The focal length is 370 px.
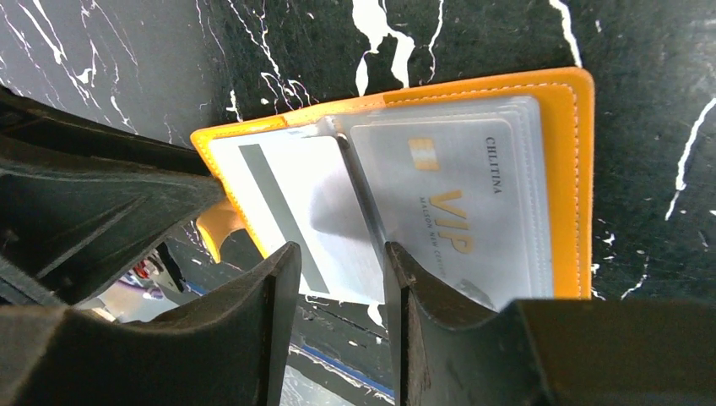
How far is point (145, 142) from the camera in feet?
0.563

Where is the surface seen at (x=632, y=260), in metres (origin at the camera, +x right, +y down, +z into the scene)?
(0.085, 0.016, 0.112)

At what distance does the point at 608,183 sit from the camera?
0.336 feet

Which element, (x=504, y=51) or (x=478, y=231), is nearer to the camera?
(x=504, y=51)

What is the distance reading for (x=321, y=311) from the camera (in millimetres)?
241

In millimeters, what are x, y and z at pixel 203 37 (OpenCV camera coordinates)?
(-62, -68, 146)

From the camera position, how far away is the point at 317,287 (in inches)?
7.59

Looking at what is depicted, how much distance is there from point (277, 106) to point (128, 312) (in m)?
0.588

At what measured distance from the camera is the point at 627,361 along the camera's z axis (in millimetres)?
31

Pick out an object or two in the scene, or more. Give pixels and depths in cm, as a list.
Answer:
- VIP card (457,204): 11.7 cm
- striped card (279,204): 16.6 cm

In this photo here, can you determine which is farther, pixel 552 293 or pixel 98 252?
pixel 98 252

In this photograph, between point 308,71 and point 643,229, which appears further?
point 308,71

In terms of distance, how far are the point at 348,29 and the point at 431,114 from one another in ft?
0.126

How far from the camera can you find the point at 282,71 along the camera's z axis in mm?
137

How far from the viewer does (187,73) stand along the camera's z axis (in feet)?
0.538

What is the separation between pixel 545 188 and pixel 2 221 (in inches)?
6.98

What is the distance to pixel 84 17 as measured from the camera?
0.177 metres

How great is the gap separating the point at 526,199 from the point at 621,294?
54mm
